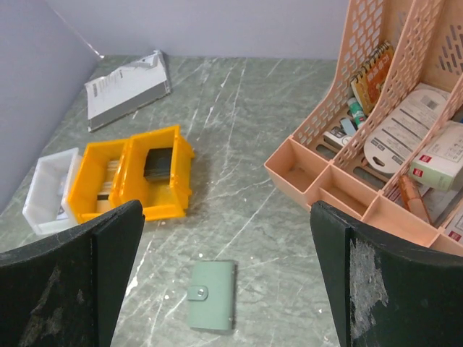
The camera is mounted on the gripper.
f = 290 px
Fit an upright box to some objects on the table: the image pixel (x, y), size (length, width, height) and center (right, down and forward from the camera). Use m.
1. green wallet: [210, 293]; [0.105, 0.078, 0.018]; [-0.033, 0.203, 0.480] m
2. yellow plastic bin: [166, 199]; [0.176, 0.126, 0.078]; [-0.144, 0.006, 0.587] m

